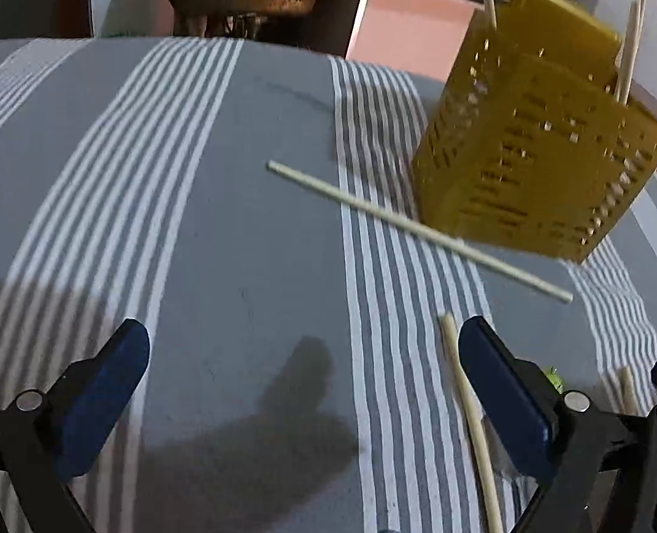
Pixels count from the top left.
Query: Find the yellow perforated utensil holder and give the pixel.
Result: [541, 146]
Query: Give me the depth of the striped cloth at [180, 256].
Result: 18.2 cm
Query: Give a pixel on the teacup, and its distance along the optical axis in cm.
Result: Not in the image
